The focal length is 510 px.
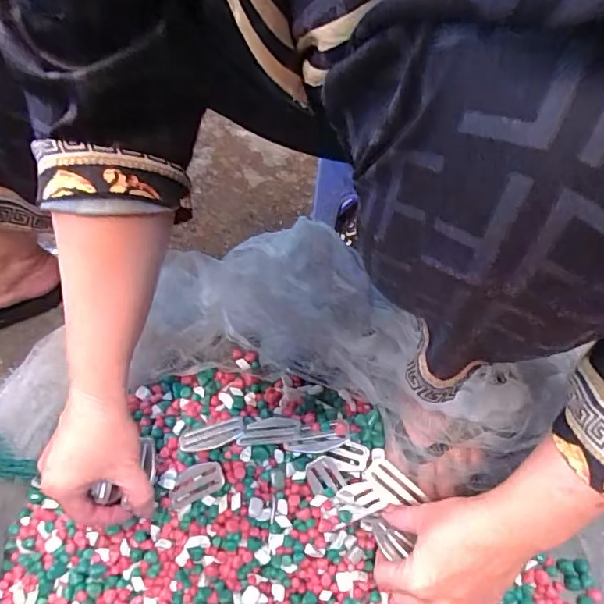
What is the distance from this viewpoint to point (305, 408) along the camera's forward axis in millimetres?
460

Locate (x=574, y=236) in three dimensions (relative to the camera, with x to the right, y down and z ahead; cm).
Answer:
(8.1, -1.8, 15.5)

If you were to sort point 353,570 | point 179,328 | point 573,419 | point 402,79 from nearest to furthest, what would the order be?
point 402,79, point 573,419, point 353,570, point 179,328

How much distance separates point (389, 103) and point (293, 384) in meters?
0.349

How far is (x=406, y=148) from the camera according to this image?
17.8 centimetres

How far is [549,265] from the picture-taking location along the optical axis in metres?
0.164

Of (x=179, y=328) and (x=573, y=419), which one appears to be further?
(x=179, y=328)

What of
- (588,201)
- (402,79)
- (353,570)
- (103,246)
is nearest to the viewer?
(588,201)

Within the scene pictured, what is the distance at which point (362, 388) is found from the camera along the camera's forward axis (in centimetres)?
44.1

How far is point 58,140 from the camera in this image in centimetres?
31.4

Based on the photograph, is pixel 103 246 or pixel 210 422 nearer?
pixel 103 246

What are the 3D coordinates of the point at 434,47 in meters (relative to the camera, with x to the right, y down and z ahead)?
(0.039, -0.072, 0.160)

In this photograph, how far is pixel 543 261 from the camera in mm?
164

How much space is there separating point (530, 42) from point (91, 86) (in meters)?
0.229

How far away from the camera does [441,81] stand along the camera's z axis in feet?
0.521

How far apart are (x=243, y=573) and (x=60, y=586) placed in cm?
16.4

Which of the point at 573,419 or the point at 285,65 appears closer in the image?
the point at 285,65

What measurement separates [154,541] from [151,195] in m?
0.290

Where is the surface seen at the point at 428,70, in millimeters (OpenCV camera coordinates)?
(38, -68, 164)

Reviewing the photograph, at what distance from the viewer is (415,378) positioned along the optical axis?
0.319m

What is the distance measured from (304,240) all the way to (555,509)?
1.014 feet

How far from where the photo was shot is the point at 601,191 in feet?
0.473

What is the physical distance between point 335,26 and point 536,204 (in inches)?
4.07
